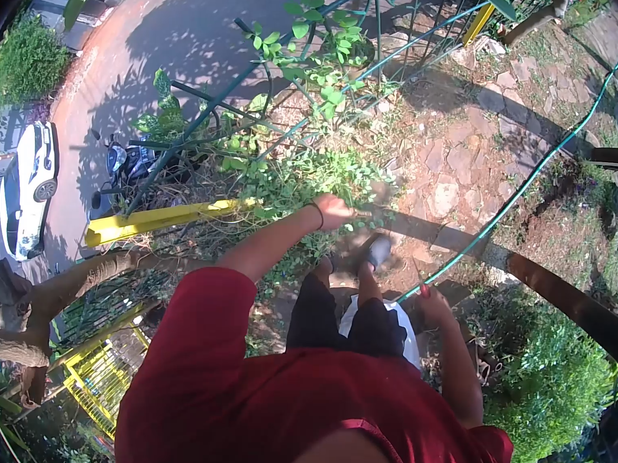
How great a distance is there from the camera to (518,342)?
108.3 centimetres

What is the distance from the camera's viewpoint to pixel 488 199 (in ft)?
3.605

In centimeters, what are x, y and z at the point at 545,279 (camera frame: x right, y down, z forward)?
(98.3, 19.2, 66.2)

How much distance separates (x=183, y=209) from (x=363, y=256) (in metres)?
0.942

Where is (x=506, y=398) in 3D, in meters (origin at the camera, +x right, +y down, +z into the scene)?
(1.446, 1.219, 1.058)

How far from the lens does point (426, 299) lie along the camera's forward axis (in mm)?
577

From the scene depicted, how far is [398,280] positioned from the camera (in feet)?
4.371

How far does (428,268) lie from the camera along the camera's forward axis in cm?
127.3

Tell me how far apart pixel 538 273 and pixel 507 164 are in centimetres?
64.7

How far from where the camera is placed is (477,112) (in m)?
1.029

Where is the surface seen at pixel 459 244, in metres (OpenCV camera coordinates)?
(0.838, 0.067, 1.210)

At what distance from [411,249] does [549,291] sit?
0.792 metres

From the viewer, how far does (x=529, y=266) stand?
2.665 ft

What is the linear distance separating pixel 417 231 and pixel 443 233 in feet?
0.494

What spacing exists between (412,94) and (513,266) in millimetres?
1042

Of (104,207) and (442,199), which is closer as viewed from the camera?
(442,199)

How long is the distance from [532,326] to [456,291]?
70.4cm

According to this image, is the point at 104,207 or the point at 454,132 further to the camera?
the point at 104,207

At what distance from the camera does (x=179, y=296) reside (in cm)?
26.8

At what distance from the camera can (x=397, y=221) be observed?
127.0cm
